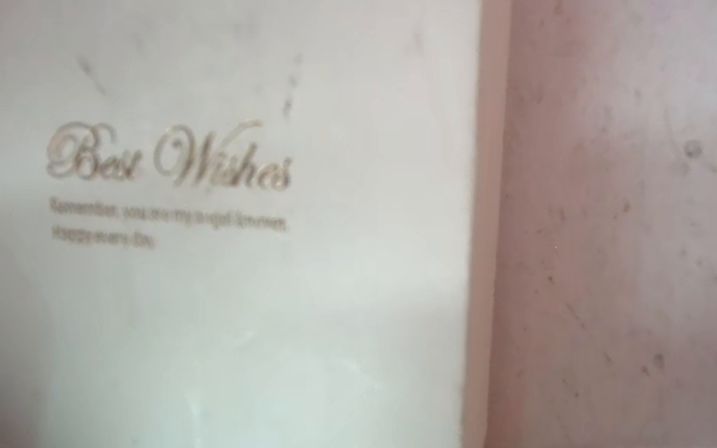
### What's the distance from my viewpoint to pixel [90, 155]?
3.8 inches

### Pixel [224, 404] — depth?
3.6 inches

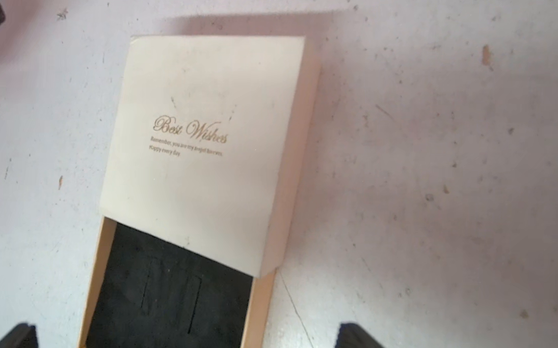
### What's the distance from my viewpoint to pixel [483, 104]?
6.3 inches

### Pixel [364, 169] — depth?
6.7 inches

